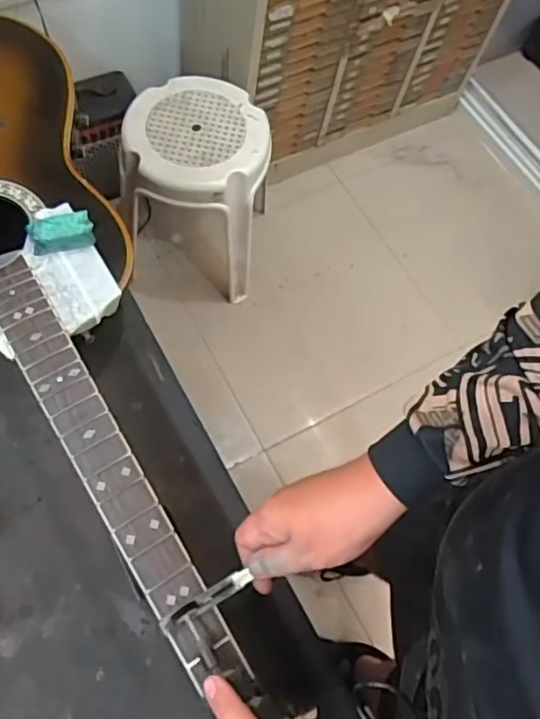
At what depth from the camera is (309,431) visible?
150.0cm

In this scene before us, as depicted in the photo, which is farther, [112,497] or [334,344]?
[334,344]

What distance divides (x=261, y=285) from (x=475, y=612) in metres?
1.316

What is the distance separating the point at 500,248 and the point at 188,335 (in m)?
0.924

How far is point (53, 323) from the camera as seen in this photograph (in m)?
0.596

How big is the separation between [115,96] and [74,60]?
13.8 cm

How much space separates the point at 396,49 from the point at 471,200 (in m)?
0.543

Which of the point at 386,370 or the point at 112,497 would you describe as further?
the point at 386,370

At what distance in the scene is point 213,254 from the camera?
158.2 cm

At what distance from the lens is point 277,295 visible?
163.5 centimetres

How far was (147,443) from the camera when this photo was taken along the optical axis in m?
0.681

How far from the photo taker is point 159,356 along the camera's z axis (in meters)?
0.714

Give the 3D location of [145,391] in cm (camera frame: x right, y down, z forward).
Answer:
(-14.5, 3.6, 69.2)

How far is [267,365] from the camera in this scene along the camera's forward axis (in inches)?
61.52

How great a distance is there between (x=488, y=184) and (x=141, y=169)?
45.47 inches

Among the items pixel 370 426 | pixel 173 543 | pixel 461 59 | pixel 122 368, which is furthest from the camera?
pixel 461 59

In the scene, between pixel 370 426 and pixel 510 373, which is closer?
pixel 510 373

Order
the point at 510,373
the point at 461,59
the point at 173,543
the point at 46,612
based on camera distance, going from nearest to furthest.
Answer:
the point at 510,373
the point at 173,543
the point at 46,612
the point at 461,59

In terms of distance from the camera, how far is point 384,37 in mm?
1429

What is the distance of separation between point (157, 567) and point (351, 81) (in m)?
1.383

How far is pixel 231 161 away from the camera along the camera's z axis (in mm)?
1234

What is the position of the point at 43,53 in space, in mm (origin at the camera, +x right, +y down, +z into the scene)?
(-313, -423, 787)

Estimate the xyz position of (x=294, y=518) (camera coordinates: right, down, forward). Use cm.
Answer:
(1.8, 12.3, 48.2)
